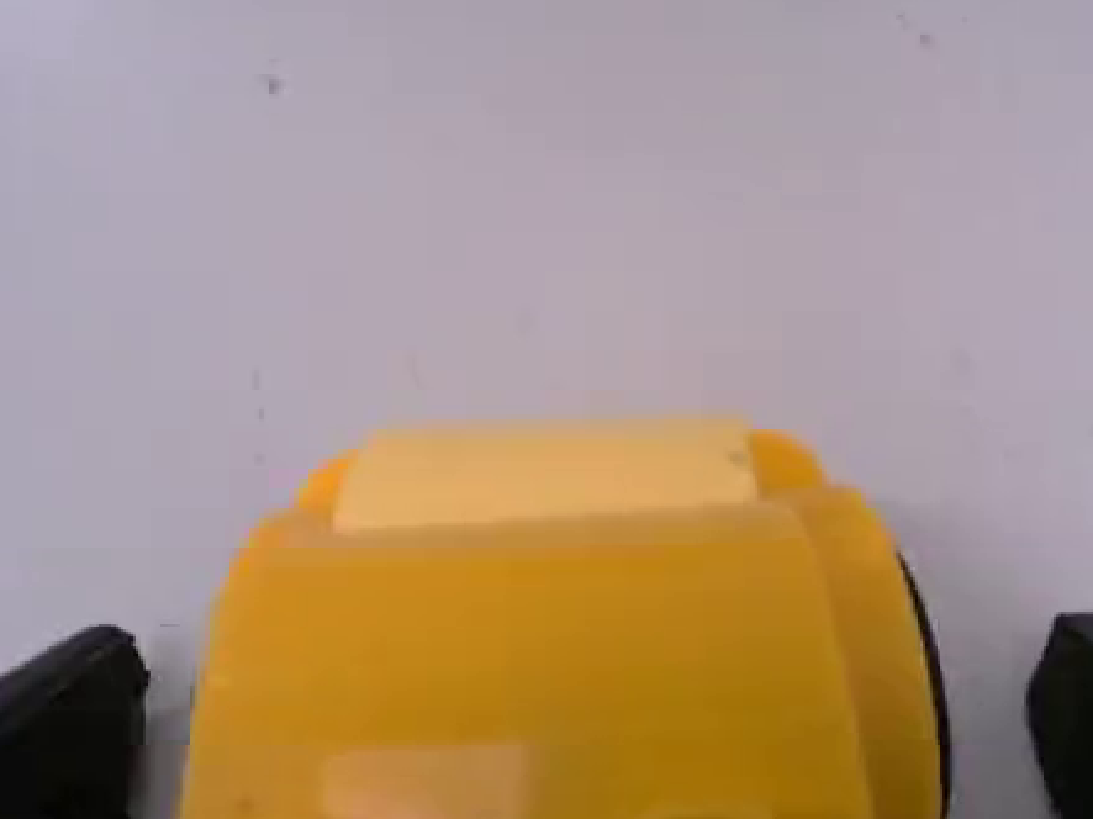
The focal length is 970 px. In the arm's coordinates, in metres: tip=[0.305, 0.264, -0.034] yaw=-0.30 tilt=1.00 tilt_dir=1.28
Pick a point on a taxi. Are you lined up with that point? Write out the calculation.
Taxi: pixel (536, 669)
Going straight down, the gripper lands at: (594, 677)
Error right in the image ≈ -0.003 m
Error up in the image ≈ -0.006 m
Image right, in the arm's axes = (cos(yaw), sin(yaw)) = (cos(-0.30), sin(-0.30)) = (0.955, -0.296)
Image up, in the arm's axes = (-sin(yaw), cos(yaw)) = (0.296, 0.955)
Move = error right × image right + error up × image up = -0.003 × (0.955, -0.296) + (-0.006) × (0.296, 0.955) = (-0.005, -0.005) m
New position = tip + move = (0.305, 0.264) + (-0.005, -0.005) = (0.300, 0.259) m
Length of the move = √((-0.005)² + (-0.005)²) = 0.007 m
Lined up (within 0.02 m)? 0.007 < 0.02, so yes
